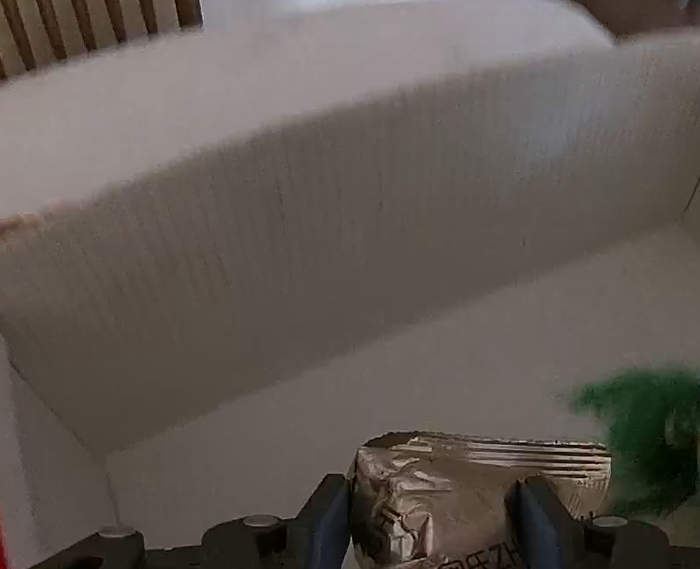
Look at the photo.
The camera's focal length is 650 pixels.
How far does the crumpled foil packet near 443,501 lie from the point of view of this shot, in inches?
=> 5.0 in
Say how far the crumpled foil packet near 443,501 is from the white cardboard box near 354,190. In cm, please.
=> 9.4 cm
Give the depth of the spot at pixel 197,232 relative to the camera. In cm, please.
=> 17.2 cm
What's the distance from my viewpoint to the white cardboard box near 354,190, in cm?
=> 18.6 cm
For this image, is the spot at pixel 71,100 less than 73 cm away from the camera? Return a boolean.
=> True
